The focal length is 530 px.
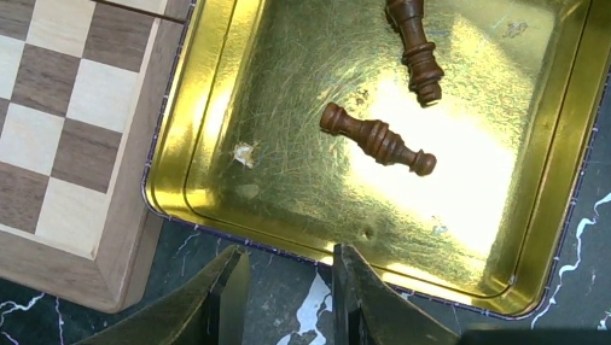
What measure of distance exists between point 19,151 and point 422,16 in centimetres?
20.5

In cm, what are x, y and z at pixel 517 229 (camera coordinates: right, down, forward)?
(10.1, 2.8, 24.7)

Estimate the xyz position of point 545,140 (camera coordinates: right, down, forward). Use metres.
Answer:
(0.115, -0.015, 0.248)

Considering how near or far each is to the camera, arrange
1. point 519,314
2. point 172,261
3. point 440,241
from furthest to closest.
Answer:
point 172,261 > point 440,241 > point 519,314

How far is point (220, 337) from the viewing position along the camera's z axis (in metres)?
0.11

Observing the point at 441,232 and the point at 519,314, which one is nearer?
the point at 519,314

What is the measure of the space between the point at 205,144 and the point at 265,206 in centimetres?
4.3

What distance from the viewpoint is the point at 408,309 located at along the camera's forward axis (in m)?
0.10

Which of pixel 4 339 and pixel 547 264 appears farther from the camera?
pixel 4 339

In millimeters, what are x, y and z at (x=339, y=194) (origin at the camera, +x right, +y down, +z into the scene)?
(17, 11, 260)

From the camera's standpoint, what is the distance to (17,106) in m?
0.26

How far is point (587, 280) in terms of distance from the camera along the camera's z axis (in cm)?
24.8

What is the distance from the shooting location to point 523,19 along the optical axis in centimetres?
25.4

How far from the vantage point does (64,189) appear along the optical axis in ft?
0.84

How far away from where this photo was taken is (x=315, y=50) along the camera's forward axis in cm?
26.5

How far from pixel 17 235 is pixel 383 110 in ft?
0.63

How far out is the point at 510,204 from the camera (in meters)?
0.25

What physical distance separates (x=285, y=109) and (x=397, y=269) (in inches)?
3.83

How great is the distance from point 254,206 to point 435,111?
0.10m

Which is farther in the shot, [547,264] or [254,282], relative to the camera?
[254,282]

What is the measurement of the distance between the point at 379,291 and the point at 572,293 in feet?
0.61

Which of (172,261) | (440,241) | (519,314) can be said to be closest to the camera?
(519,314)

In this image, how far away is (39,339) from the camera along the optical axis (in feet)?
0.92
